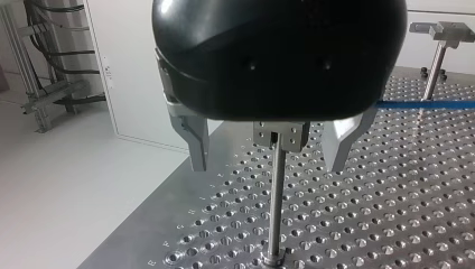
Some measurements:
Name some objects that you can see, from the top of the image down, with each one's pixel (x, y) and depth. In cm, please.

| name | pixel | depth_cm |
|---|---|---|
| metal post with clamp | [448, 35] | 41.4 |
| white cabinet | [123, 40] | 142.7 |
| metal frame stand | [37, 102] | 172.1 |

